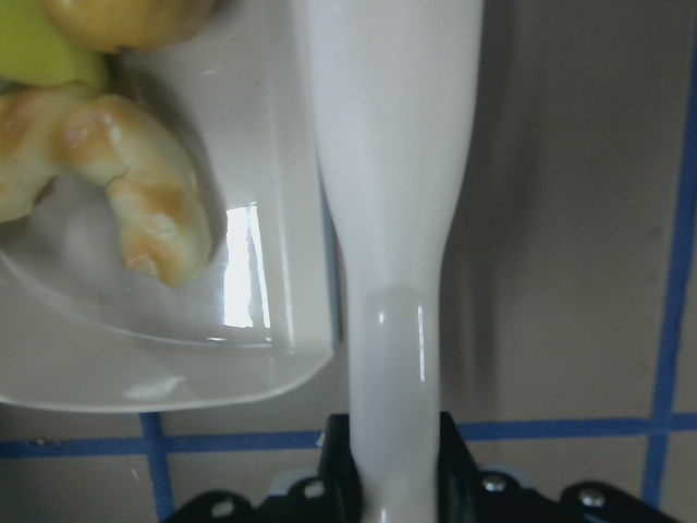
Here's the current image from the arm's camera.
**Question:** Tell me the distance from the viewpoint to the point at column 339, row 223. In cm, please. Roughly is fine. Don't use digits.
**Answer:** Thirteen centimetres.

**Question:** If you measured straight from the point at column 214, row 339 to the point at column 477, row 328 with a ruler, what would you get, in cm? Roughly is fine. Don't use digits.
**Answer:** Twelve centimetres.

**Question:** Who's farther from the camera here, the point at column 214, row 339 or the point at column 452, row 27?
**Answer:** The point at column 214, row 339.

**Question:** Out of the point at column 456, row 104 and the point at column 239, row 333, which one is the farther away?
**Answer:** The point at column 239, row 333.

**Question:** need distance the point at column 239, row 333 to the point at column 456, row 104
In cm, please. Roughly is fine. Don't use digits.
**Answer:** Fifteen centimetres.

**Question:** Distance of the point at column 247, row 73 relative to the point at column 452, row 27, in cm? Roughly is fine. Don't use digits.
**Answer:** Eleven centimetres.

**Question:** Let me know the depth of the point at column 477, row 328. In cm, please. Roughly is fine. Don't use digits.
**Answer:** Twenty-three centimetres.

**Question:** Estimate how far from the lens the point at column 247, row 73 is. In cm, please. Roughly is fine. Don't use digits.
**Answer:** Twenty centimetres.

